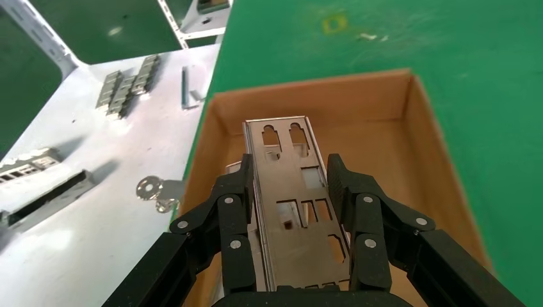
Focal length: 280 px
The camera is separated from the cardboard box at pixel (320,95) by 0.243 meters.
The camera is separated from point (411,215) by 0.111 meters.
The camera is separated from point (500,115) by 0.244 meters.
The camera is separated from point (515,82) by 0.261 meters.
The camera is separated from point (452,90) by 0.270 meters.
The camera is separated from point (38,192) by 0.467 meters.
